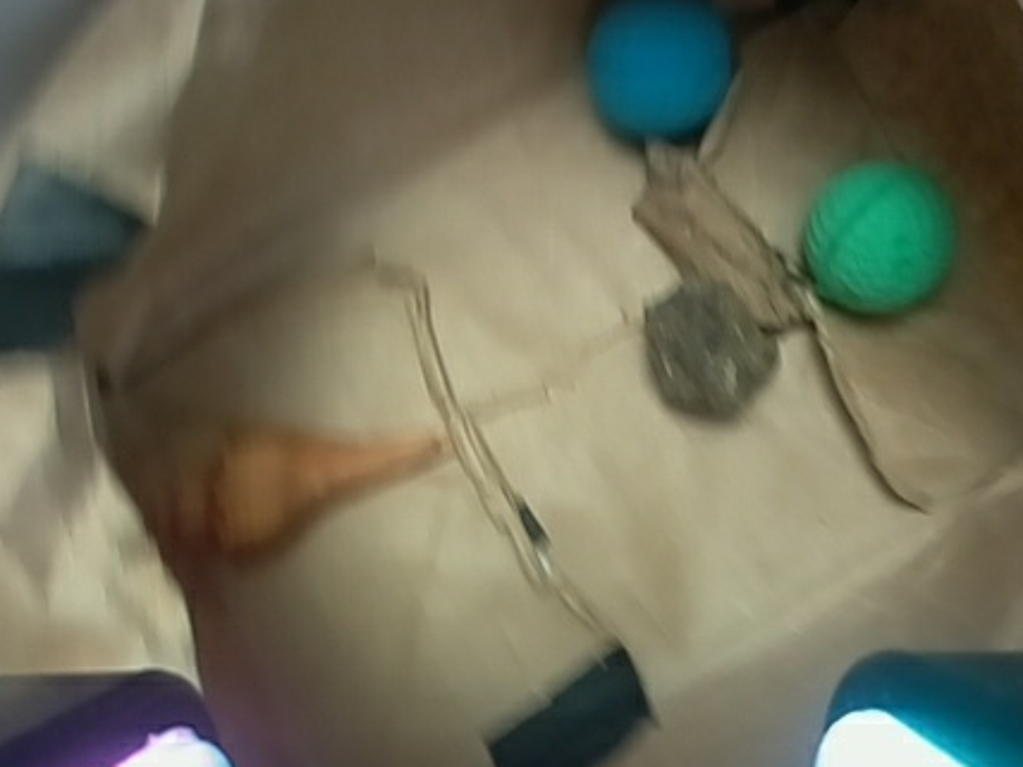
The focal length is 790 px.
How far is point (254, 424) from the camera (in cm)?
23.1
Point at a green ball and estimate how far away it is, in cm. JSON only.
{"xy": [883, 235], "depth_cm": 19.8}
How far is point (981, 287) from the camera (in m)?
0.227
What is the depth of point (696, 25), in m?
0.204
